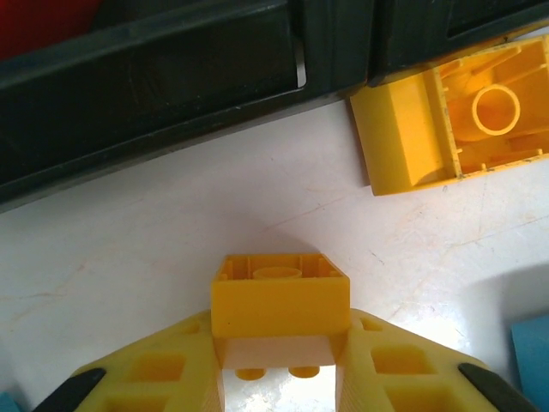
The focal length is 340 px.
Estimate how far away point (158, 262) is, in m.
0.10
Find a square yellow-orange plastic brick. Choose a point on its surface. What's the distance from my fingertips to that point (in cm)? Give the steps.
Where the fingertips would meet: pixel (280, 331), depth ~ 9.4 cm
Square yellow-orange plastic brick: pixel (266, 295), depth ~ 7.5 cm
Forward = object depth - fingertip depth = 7.5 - 9.4 = -1.9 cm
Right of the fingertips ~ -0.3 cm
Down from the fingertips ~ -1.5 cm
Distance = sqrt(forward**2 + right**2 + down**2) = sqrt((-1.9)**2 + (-0.3)**2 + (-1.5)**2) = 2.4 cm
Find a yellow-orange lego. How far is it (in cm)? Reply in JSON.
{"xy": [467, 118], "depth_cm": 8.8}
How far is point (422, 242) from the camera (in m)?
0.11
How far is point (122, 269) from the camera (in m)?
0.10
